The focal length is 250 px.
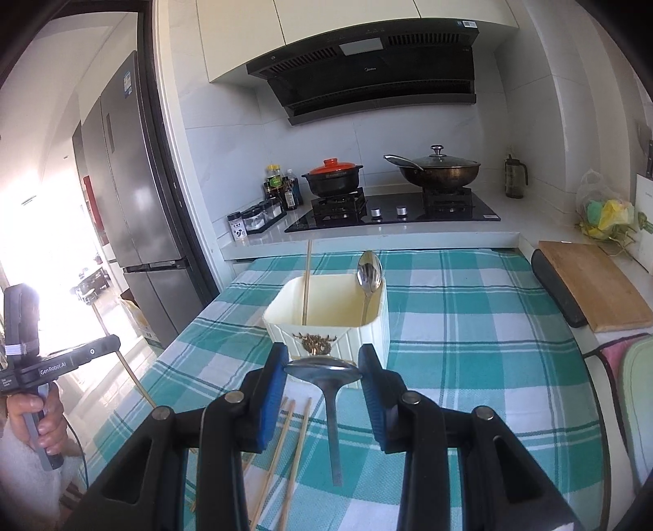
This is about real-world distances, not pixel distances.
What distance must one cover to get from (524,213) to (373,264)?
2.390ft

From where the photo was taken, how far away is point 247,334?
0.519 meters

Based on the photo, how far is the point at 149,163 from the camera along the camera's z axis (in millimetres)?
744

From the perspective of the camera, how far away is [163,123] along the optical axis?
624mm

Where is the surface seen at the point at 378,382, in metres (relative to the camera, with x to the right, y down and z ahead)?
(0.020, 0.036, 0.083)

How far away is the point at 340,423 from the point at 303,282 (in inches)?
9.11

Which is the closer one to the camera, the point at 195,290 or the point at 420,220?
the point at 420,220

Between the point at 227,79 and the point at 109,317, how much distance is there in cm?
427.5

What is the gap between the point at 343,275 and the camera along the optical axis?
40.1cm

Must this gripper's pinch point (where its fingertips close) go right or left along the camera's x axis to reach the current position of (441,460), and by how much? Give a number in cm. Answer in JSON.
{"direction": "right", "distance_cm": 2.8}

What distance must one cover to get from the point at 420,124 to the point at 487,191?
1.459 feet

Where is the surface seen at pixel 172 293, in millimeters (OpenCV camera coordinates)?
(-768, 56, 1126)

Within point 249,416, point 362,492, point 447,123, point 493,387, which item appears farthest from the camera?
point 447,123

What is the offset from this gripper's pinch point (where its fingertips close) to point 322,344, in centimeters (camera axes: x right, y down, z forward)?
(0.0, 4.2, 18.1)

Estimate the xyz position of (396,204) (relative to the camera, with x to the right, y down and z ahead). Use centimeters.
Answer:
(29.6, -31.2, 93.4)

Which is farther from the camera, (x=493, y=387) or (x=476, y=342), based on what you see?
(x=476, y=342)

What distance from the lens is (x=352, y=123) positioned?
1032 mm

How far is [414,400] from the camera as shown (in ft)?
0.228

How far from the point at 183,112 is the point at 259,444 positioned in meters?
1.038

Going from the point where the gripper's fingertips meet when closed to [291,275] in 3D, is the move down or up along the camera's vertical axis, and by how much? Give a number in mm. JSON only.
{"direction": "up", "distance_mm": 58}

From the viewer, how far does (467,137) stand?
87.9cm

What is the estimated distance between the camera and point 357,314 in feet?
1.262

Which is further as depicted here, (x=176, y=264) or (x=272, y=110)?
(x=272, y=110)

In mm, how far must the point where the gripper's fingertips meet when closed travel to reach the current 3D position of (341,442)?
226

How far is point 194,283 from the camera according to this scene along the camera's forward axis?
100.1 cm

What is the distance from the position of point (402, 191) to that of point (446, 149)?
31.4 centimetres

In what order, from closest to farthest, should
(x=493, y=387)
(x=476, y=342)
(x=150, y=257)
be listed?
(x=493, y=387)
(x=476, y=342)
(x=150, y=257)
